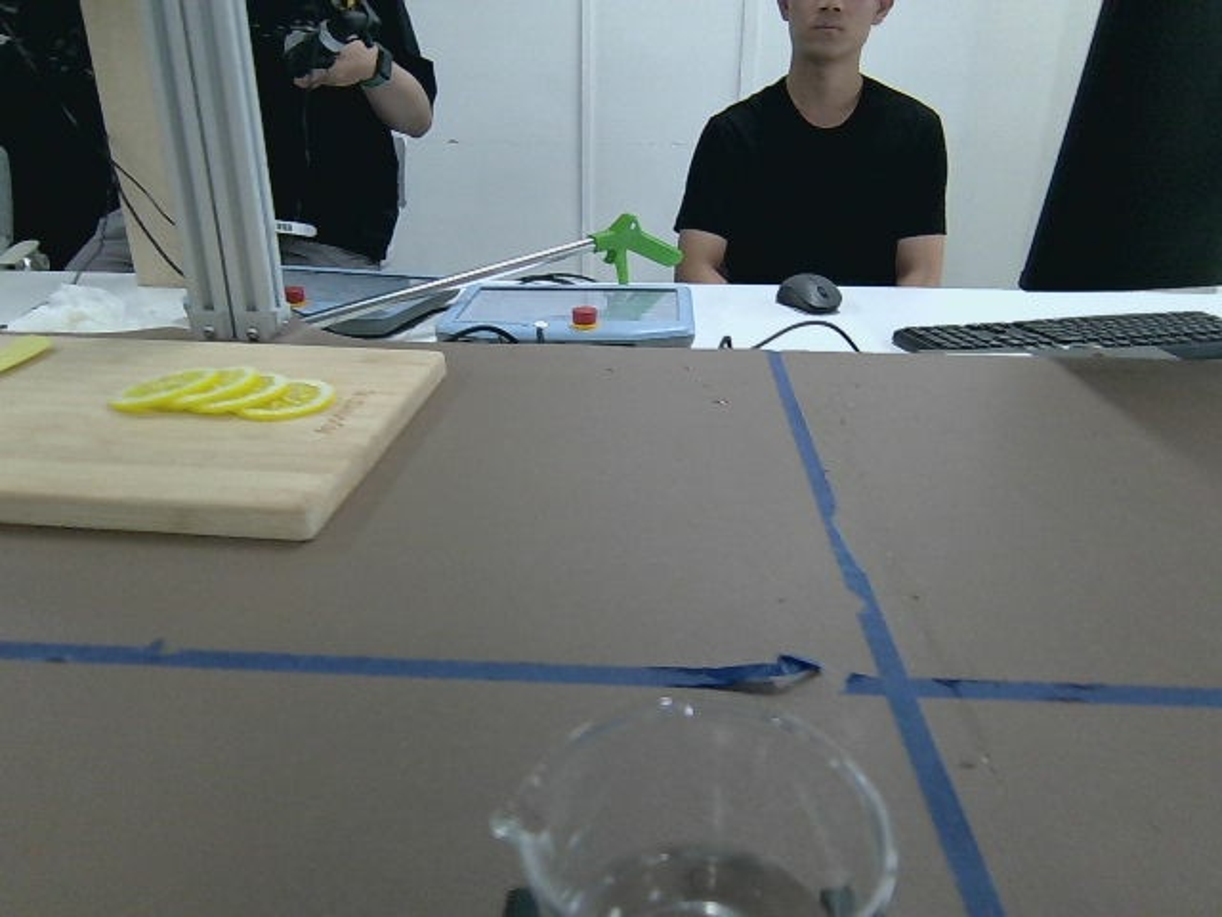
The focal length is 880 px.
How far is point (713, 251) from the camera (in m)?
1.611
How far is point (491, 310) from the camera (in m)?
1.067
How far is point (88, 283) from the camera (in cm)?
131.5
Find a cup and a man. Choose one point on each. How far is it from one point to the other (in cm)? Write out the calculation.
Cup: pixel (701, 807), depth: about 26.6 cm
Man: pixel (816, 176), depth: about 157.0 cm
Offset across the image: about 68.8 cm
Depth offset = 157.0 - 26.6 = 130.4 cm
Distance = sqrt(offset across the image^2 + depth offset^2) = sqrt(68.8^2 + 130.4^2) = 147.4 cm
